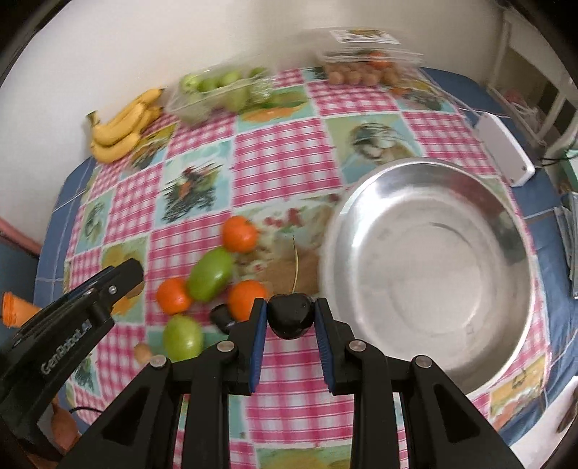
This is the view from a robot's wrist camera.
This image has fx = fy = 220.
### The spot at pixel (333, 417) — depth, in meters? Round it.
Looks like 0.15 m.

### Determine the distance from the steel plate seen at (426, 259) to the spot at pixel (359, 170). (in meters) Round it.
Around 0.12 m.

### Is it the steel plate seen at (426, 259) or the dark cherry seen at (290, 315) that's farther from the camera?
My answer is the steel plate.

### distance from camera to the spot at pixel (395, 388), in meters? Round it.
It's 0.06 m away.

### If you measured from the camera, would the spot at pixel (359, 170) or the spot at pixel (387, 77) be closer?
It looks like the spot at pixel (359, 170) is nearer.

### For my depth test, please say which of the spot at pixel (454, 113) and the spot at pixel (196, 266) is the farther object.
The spot at pixel (454, 113), it's more distant.

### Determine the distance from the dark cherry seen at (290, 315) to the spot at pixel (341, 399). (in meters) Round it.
Somewhere around 0.11 m.

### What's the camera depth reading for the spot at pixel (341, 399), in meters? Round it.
Roughly 0.15 m from the viewpoint.

